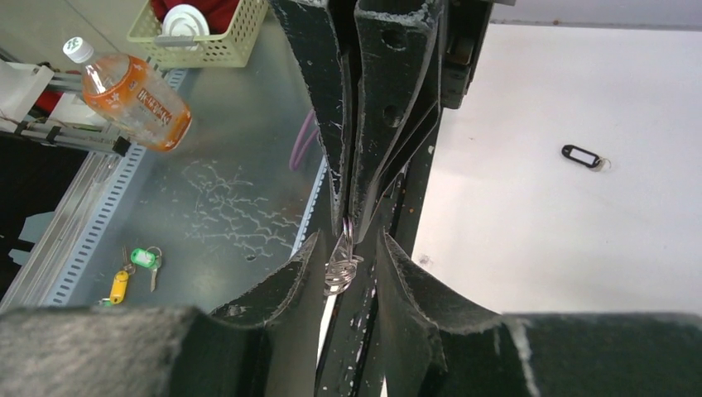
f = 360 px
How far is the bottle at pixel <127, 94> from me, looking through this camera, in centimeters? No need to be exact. 51 cm
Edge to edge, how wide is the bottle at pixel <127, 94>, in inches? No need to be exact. 4 in
